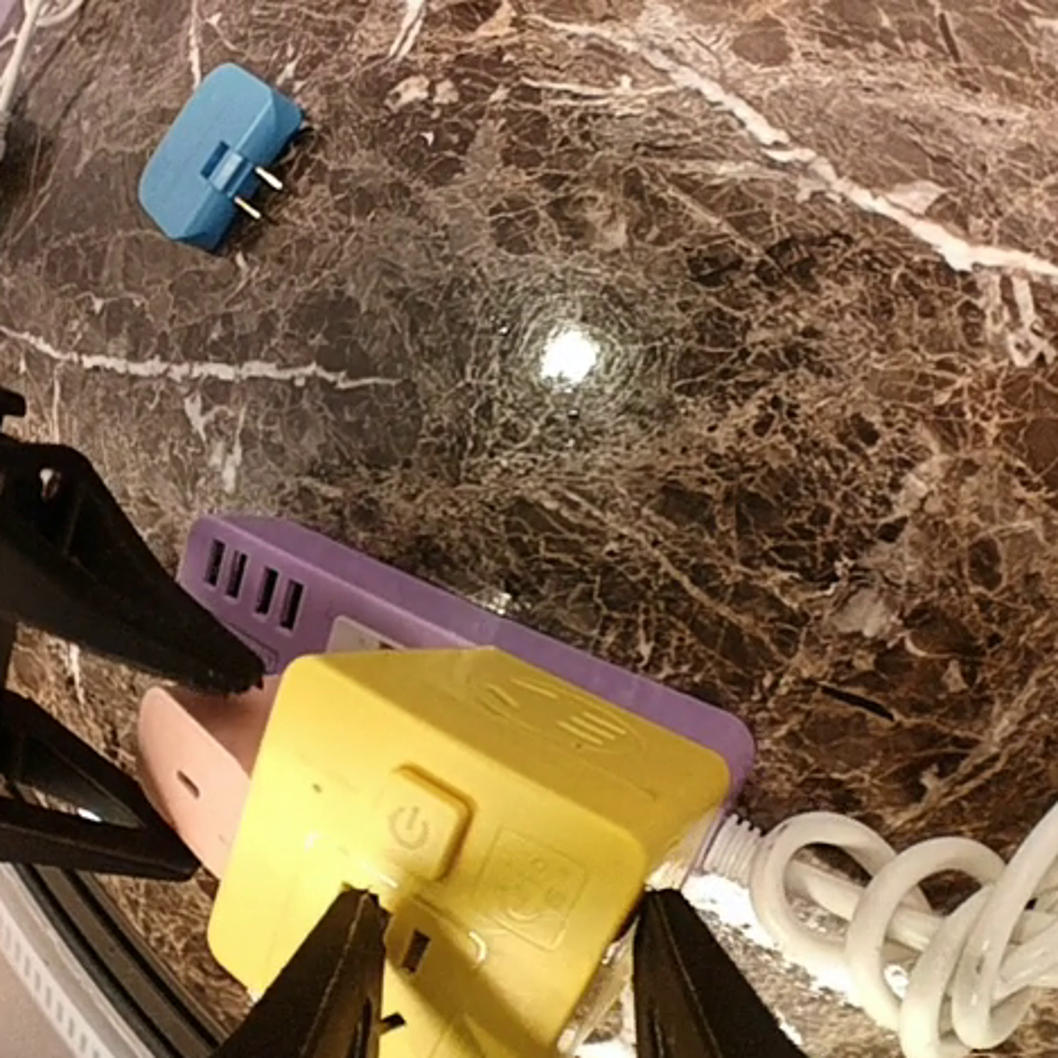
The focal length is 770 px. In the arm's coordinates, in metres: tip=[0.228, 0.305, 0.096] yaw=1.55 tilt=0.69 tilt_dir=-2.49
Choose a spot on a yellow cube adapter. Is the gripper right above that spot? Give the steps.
Yellow cube adapter: pixel (452, 781)
Where the gripper would land: (511, 927)
Offset right in the picture ≈ -0.006 m
Offset up in the picture ≈ 0.021 m
Picture right, in the arm's axes = (cos(yaw), sin(yaw)) = (cos(1.55), sin(1.55)) = (0.021, 1.000)
Picture up, in the arm's axes = (-sin(yaw), cos(yaw)) = (-1.000, 0.021)
Move = offset right × picture right + offset up × picture up = -0.006 × (0.021, 1.000) + 0.021 × (-1.000, 0.021) = (-0.021, -0.006) m
Goal = tip + move = (0.228, 0.305) + (-0.021, -0.006) = (0.207, 0.299) m
Distance to move = √((-0.021)² + (-0.006)²) = 0.022 m
Lined up (within 0.02 m)? 0.022 ≥ 0.02, so no
